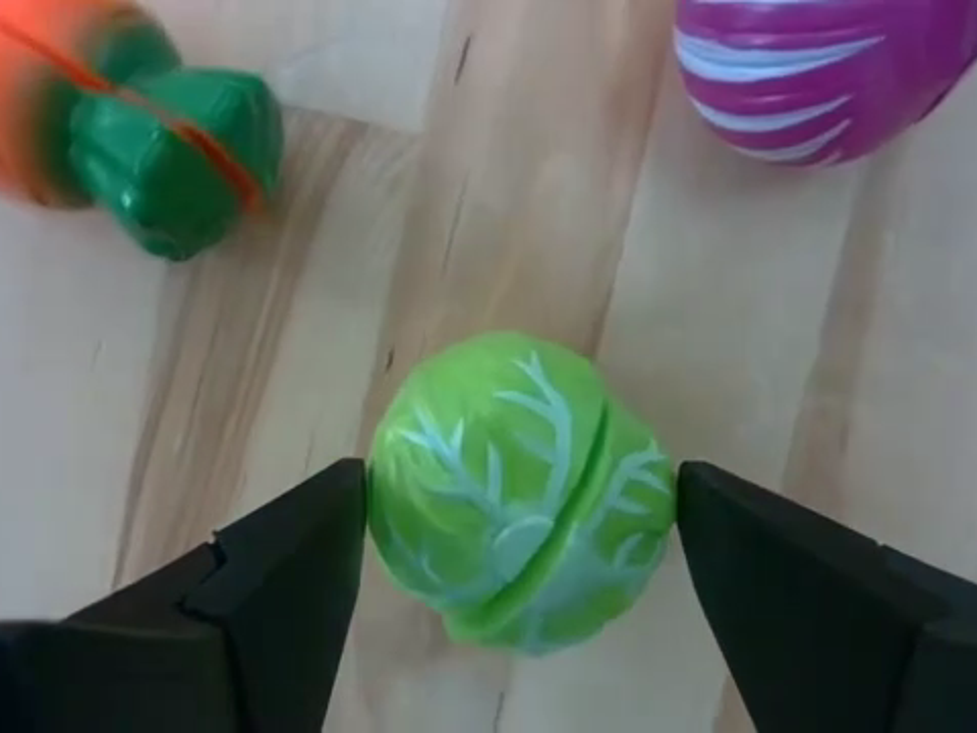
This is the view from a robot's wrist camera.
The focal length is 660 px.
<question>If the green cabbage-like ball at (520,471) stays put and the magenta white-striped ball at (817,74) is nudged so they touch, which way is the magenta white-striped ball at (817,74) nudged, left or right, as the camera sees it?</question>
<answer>left</answer>
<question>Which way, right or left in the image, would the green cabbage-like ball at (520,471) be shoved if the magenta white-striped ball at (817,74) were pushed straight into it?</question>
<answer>left</answer>
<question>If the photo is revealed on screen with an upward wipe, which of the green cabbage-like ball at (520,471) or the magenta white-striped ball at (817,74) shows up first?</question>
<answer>the green cabbage-like ball</answer>
